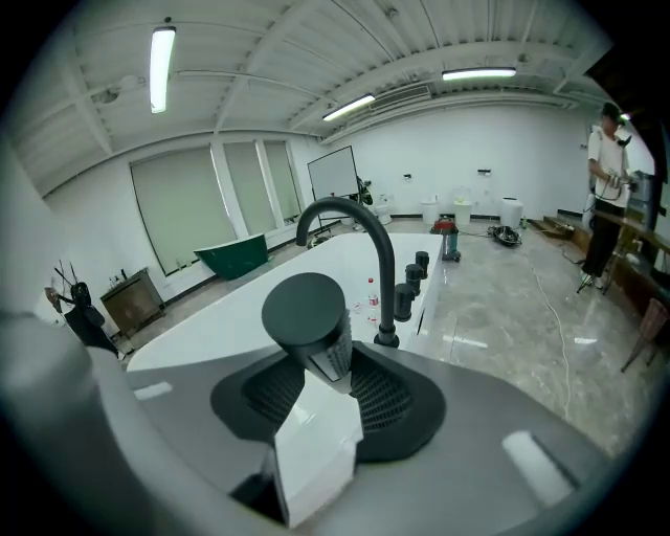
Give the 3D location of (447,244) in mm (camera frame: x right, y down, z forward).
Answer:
(1347, -244, 1569)

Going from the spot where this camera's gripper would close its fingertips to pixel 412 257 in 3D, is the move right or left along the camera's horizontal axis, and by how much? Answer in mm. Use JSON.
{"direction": "right", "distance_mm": 495}

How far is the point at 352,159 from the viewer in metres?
2.71

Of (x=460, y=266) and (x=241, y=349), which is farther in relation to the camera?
(x=460, y=266)

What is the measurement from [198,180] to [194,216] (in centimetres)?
73.4

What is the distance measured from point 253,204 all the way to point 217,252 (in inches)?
64.21

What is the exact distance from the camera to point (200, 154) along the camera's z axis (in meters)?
2.27

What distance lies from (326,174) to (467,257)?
3107 millimetres

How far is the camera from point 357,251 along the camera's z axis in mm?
1153

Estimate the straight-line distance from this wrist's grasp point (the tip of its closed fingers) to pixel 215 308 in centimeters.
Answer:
76.5

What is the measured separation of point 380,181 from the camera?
4.10 metres

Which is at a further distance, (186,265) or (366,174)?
(366,174)

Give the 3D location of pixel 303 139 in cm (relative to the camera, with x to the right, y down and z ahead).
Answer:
(-79.0, -367.2, 386.8)

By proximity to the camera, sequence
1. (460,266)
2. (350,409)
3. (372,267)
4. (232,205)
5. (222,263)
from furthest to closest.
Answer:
(232,205)
(222,263)
(460,266)
(372,267)
(350,409)

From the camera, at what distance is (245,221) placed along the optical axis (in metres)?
3.29

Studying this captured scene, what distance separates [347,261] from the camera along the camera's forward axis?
1.23 meters

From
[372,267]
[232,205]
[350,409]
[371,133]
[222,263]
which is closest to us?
[350,409]

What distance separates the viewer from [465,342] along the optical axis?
0.77m

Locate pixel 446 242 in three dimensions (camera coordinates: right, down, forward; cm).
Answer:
(131.8, -26.5, 155.2)

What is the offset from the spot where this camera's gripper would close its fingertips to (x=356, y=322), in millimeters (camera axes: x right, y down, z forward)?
(173, 311, 857)

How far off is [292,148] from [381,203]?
2877mm

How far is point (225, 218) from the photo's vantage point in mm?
2967

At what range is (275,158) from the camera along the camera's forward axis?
11.643ft

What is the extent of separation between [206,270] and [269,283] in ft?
9.23

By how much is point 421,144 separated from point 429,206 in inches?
64.45

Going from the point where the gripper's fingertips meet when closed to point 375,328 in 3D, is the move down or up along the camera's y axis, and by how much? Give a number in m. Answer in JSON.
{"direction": "down", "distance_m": 0.320}

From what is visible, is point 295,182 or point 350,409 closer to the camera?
point 350,409
